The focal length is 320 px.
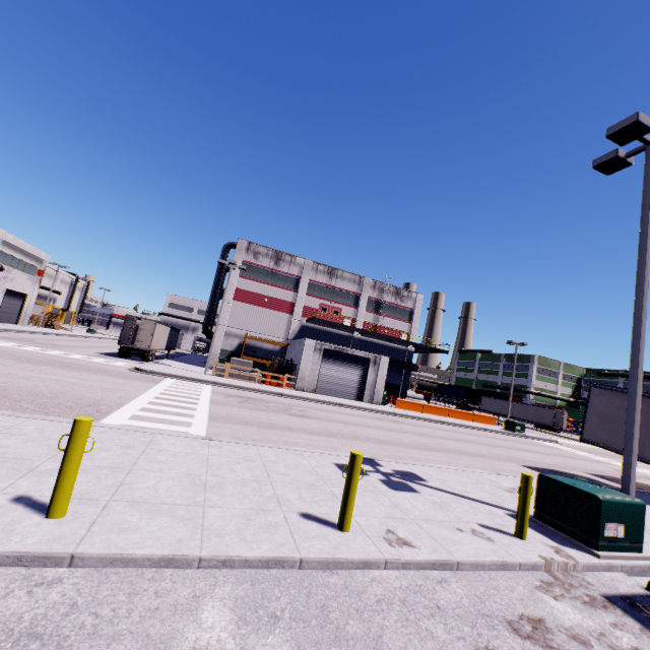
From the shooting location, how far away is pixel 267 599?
354 cm

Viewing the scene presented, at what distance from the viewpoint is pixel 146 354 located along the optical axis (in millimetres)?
29891

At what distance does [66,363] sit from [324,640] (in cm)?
2240

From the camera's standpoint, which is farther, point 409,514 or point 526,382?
point 526,382

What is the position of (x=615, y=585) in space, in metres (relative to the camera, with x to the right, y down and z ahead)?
(4.88, 4.37, 5.45)

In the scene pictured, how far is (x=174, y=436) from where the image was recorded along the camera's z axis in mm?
8281

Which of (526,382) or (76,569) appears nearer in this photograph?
(76,569)

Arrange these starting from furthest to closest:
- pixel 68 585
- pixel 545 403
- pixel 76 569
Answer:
pixel 545 403 → pixel 76 569 → pixel 68 585

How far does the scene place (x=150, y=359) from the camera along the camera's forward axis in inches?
1235

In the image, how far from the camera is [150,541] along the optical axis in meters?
3.88

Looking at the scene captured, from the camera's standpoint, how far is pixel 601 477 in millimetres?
17172

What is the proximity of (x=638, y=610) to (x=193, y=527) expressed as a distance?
6597mm

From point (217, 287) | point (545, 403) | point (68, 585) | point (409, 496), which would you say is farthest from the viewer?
point (545, 403)

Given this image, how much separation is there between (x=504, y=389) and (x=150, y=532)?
282ft

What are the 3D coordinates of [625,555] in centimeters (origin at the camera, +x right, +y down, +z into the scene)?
(576, 442, 624)

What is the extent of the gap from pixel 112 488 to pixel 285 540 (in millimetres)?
2810

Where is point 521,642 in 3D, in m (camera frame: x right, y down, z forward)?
(2.22, 3.59, 3.67)

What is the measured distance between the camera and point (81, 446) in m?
4.10

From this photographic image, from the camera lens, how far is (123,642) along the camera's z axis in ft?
8.95

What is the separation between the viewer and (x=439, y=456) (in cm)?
1403

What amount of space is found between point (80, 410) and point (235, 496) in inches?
286

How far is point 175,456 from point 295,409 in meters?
12.7

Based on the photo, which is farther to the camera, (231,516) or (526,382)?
(526,382)
